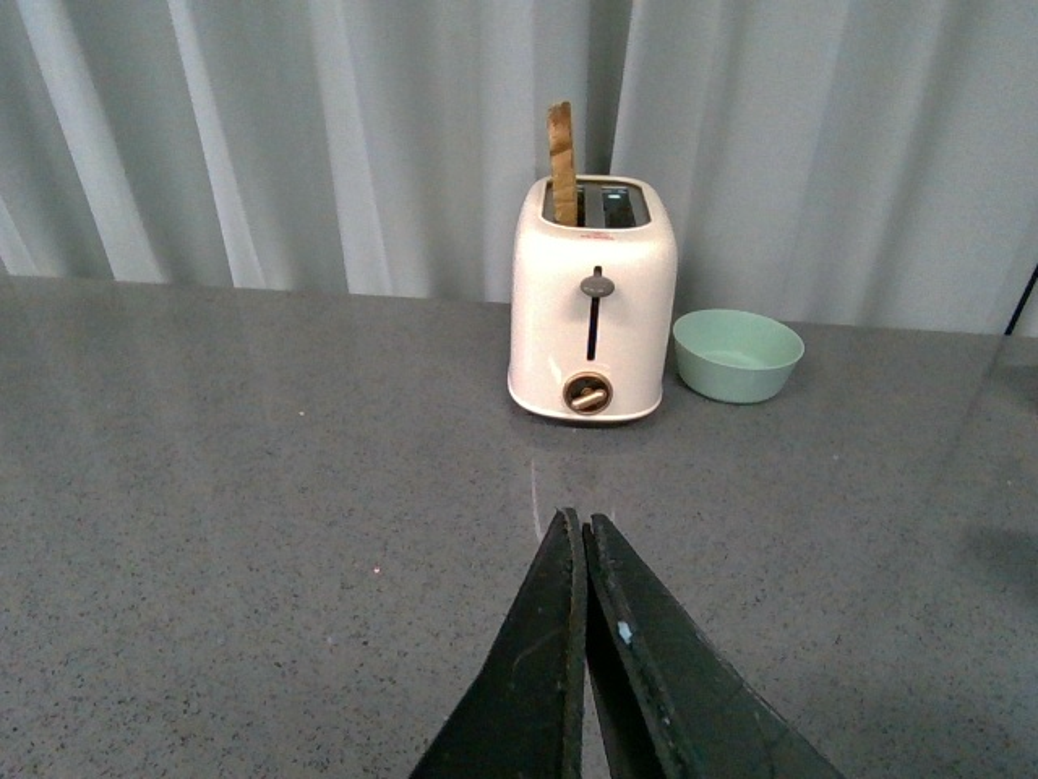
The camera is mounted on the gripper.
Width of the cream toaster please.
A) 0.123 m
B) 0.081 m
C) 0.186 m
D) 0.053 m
A
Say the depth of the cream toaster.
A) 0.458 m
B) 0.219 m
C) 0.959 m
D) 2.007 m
A
